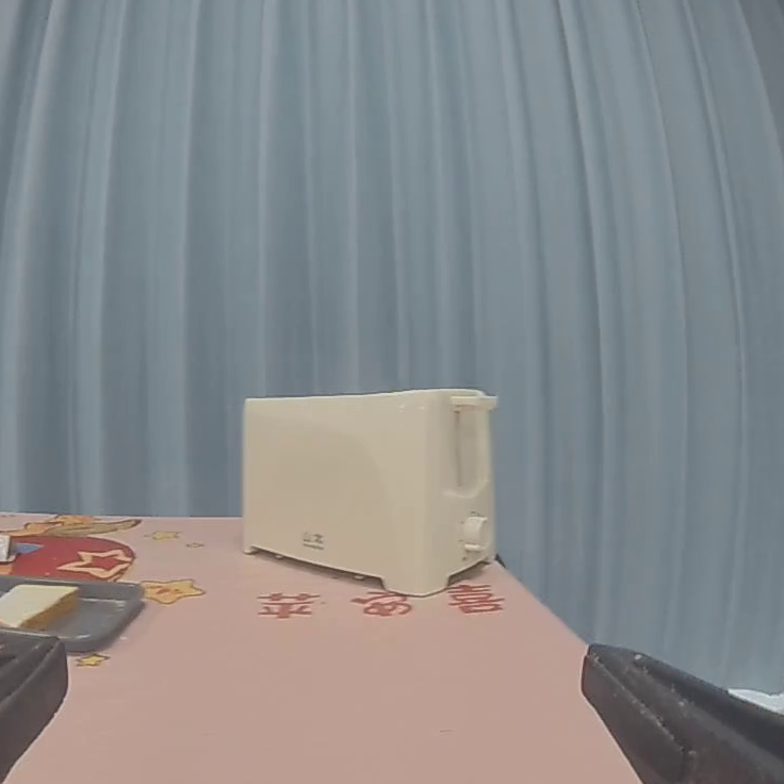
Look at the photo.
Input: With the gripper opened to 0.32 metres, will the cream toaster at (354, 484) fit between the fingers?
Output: Yes.
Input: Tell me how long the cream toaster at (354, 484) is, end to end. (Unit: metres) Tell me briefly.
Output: 0.23 metres, roughly.
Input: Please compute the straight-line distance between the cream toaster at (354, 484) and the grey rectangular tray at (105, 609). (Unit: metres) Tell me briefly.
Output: It comes to 0.21 metres.
